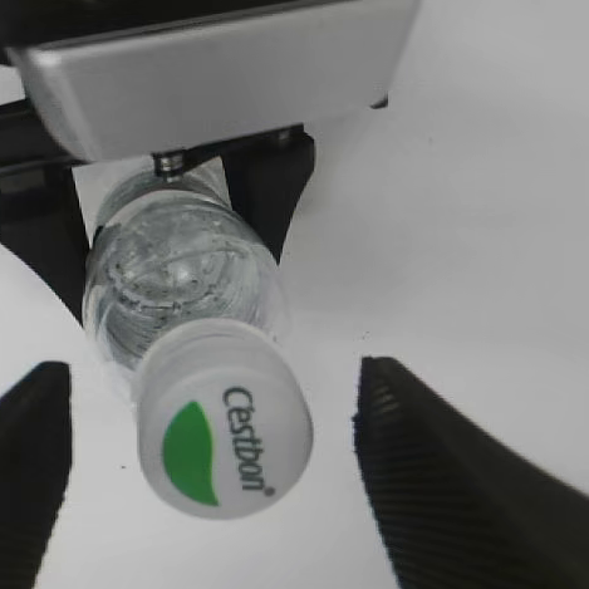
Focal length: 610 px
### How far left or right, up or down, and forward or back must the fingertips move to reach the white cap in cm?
0.1 cm left, then 1.3 cm up, then 1.4 cm back

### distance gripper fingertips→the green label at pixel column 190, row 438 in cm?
approximately 1.7 cm

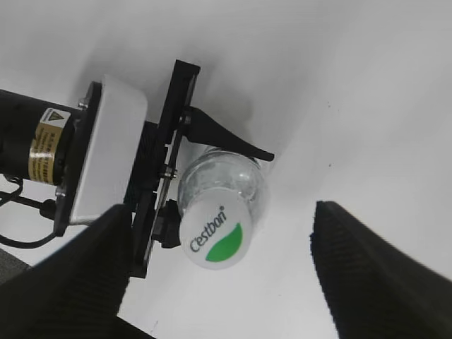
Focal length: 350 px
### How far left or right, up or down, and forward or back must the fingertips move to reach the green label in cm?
0.1 cm right, then 2.4 cm down, then 2.0 cm forward

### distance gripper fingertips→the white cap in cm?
approximately 2.9 cm

